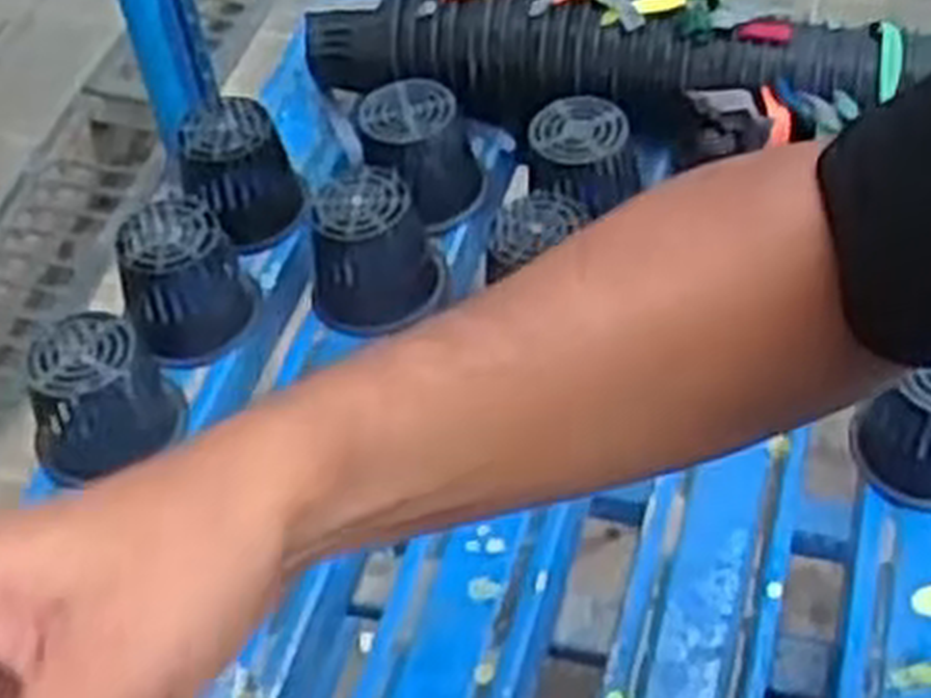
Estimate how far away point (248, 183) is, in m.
0.824
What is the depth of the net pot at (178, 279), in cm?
81.0
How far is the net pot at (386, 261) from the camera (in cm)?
82.4
